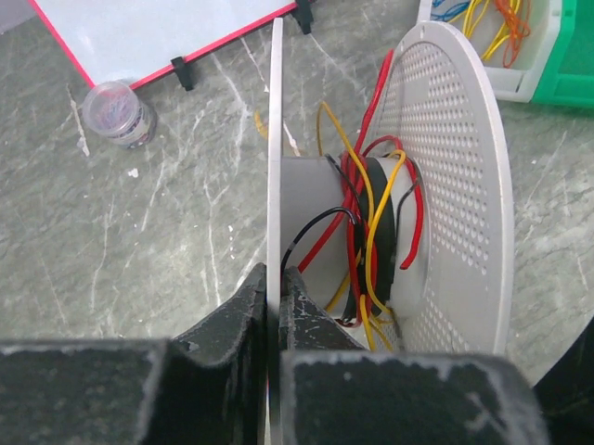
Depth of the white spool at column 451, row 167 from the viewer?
136 mm
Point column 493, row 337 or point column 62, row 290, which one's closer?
point column 493, row 337
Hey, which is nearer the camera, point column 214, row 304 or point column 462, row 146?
point column 462, row 146
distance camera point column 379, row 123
216 mm
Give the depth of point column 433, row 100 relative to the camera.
153 mm
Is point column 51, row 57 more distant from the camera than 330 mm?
yes
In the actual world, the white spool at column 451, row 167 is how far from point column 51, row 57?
559 mm
